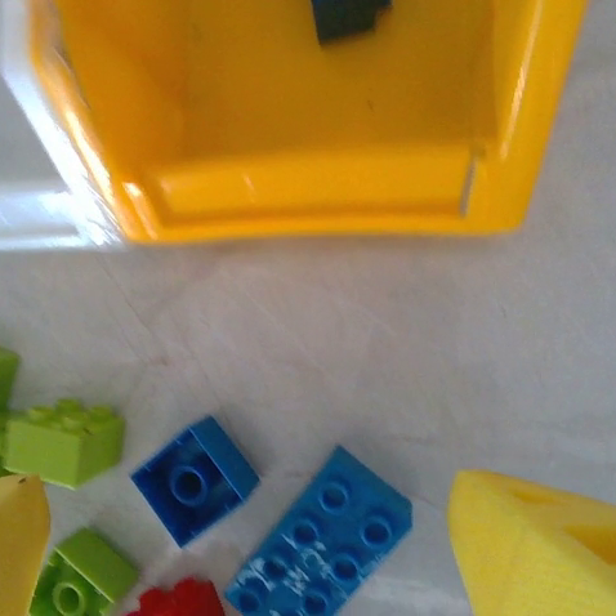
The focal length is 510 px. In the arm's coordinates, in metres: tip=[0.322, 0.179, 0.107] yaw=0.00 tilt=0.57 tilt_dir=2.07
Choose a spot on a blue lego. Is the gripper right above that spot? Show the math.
Blue lego: at (334, 538)
Going straight down, the gripper lands at: (321, 414)
Gap right in the image ≈ 0.006 m
Gap up in the image ≈ -0.037 m
Image right, in the arm's axes = (cos(yaw), sin(yaw)) = (cos(0.00), sin(0.00)) = (1.000, 0.000)
Image up, in the arm's axes = (-sin(yaw), cos(yaw)) = (0.000, 1.000)
Move = gap right · image right + gap up · image up = 0.006 · (1.000, 0.000) + (-0.037) · (0.000, 1.000) = (0.006, -0.037) m
Goal = tip + move = (0.322, 0.179) + (0.006, -0.037) = (0.328, 0.142) m
Length of the move = √(0.006² + (-0.037)²) = 0.037 m
Lined up (within 0.02 m)? 0.037 ≥ 0.02, so no
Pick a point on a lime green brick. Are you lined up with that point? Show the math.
Lime green brick: at (65, 442)
Going straight down, the gripper lands at: (321, 414)
Gap right in the image ≈ -0.087 m
Gap up in the image ≈ -0.010 m
Image right, in the arm's axes = (cos(yaw), sin(yaw)) = (cos(0.00), sin(0.00)) = (1.000, 0.000)
Image up, in the arm's axes = (-sin(yaw), cos(yaw)) = (0.000, 1.000)
Move = gap right · image right + gap up · image up = -0.087 · (1.000, 0.000) + (-0.010) · (0.000, 1.000) = (-0.087, -0.010) m
Goal = tip + move = (0.322, 0.179) + (-0.087, -0.010) = (0.235, 0.169) m
Length of the move = √((-0.087)² + (-0.010)²) = 0.088 m
Lined up (within 0.02 m)? 0.088 ≥ 0.02, so no
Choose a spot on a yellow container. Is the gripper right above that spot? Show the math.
Yellow container: at (213, 123)
Going straight down, the gripper lands at: (321, 414)
Gap right in the image ≈ -0.038 m
Gap up in the image ≈ 0.107 m
Image right, in the arm's axes = (cos(yaw), sin(yaw)) = (cos(0.00), sin(0.00)) = (1.000, 0.000)
Image up, in the arm's axes = (-sin(yaw), cos(yaw)) = (0.000, 1.000)
Move = gap right · image right + gap up · image up = -0.038 · (1.000, 0.000) + 0.107 · (0.000, 1.000) = (-0.038, 0.107) m
Goal = tip + move = (0.322, 0.179) + (-0.038, 0.107) = (0.284, 0.286) m
Length of the move = √((-0.038)² + 0.107²) = 0.114 m
Lined up (within 0.02 m)? 0.114 ≥ 0.02, so no
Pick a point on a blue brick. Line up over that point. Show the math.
Blue brick: at (342, 17)
Going straight down, the gripper lands at: (321, 414)
Gap right in the image ≈ 0.012 m
Gap up in the image ≈ 0.128 m
Image right, in the arm's axes = (cos(yaw), sin(yaw)) = (cos(0.00), sin(0.00)) = (1.000, 0.000)
Image up, in the arm's axes = (-sin(yaw), cos(yaw)) = (0.000, 1.000)
Move = gap right · image right + gap up · image up = 0.012 · (1.000, 0.000) + 0.128 · (0.000, 1.000) = (0.012, 0.128) m
Goal = tip + move = (0.322, 0.179) + (0.012, 0.128) = (0.334, 0.307) m
Length of the move = √(0.012² + 0.128²) = 0.129 m
Already lined up (within 0.02 m)? 0.129 ≥ 0.02, so no
